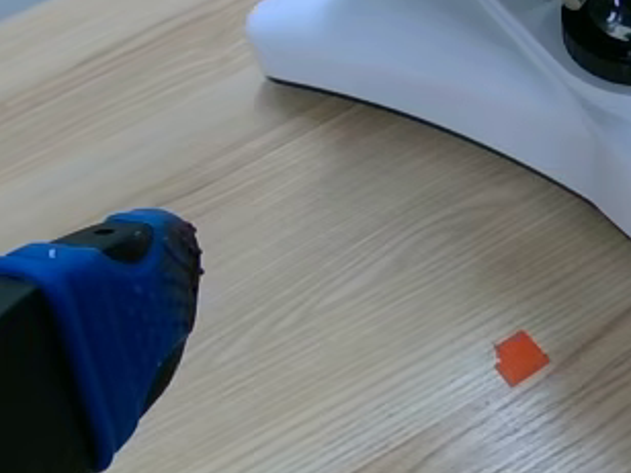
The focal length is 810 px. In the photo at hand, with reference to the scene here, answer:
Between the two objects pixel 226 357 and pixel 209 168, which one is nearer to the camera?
pixel 226 357

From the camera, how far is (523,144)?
34.3 centimetres

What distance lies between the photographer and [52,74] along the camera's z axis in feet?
1.706

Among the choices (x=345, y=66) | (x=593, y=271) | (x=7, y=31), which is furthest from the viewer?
(x=7, y=31)

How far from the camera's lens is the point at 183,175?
1.442ft

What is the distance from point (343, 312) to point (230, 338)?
0.052 meters

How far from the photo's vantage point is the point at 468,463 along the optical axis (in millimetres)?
306

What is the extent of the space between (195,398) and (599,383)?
0.171m

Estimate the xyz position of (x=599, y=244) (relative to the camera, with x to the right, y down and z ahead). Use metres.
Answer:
(0.125, 0.004, 0.342)

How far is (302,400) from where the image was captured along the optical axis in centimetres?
34.3

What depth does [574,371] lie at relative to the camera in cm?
31.3

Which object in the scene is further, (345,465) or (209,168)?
(209,168)

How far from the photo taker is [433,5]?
367mm

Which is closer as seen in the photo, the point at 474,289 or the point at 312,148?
the point at 474,289

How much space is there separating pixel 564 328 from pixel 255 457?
5.42 inches

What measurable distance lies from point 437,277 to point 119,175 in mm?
190

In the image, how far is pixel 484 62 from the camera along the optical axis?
1.123ft

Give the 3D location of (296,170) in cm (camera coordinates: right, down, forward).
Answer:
(-0.9, -3.3, 41.8)

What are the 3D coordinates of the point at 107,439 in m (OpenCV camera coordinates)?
(-0.024, 0.024, 0.101)

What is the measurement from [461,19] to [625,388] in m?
0.175

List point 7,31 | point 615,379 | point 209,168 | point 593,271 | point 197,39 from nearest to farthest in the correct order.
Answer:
point 615,379
point 593,271
point 209,168
point 197,39
point 7,31

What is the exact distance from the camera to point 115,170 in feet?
1.492

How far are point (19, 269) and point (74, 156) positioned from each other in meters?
0.393
